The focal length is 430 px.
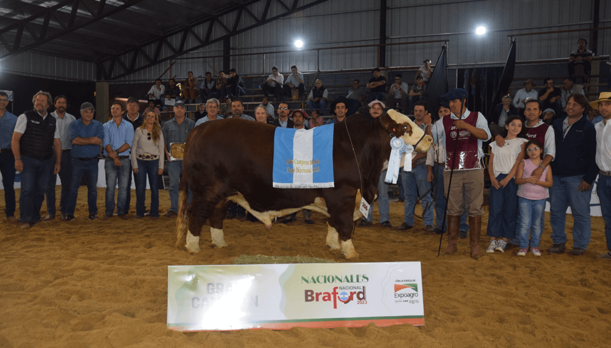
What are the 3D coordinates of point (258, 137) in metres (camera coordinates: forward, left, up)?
(4.54, 0.49, 0.39)

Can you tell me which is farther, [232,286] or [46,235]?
[46,235]

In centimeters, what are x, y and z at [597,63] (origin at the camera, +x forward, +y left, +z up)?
(1480, -997, 377)

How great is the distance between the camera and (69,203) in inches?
265

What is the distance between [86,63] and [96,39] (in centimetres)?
297

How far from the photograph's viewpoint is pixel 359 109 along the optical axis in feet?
20.0

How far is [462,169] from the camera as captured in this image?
485 centimetres

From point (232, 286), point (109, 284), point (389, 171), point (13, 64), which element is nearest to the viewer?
point (232, 286)

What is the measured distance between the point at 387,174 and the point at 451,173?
761 millimetres

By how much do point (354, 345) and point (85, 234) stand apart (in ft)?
14.7

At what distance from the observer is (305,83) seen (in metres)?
18.1

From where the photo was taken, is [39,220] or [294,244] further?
[39,220]

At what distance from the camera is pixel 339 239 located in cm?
493

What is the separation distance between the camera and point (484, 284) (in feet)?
12.7

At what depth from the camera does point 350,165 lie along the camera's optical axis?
4.46 metres

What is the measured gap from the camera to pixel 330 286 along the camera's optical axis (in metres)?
2.76

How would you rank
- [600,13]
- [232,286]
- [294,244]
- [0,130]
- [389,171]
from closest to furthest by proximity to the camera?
[232,286] → [389,171] → [294,244] → [0,130] → [600,13]

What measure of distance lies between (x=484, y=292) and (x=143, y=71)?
2076 centimetres

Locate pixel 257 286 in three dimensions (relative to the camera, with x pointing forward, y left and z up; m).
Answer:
(2.74, 0.30, -0.71)

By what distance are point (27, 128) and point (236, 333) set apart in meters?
5.26

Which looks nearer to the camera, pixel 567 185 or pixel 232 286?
pixel 232 286

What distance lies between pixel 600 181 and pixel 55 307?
18.7ft

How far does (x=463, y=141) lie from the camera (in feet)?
15.9
